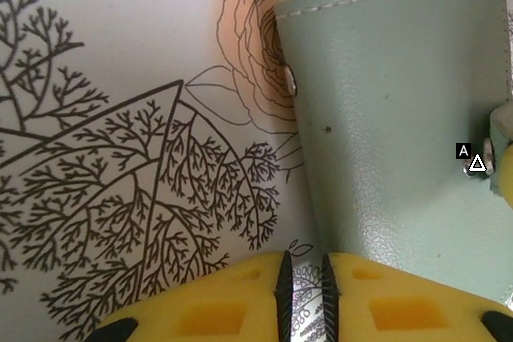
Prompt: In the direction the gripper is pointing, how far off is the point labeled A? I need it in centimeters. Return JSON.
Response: {"result_cm": 2.4}

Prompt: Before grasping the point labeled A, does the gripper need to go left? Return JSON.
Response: {"result": false}

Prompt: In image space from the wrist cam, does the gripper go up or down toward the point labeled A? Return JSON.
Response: {"result": "up"}

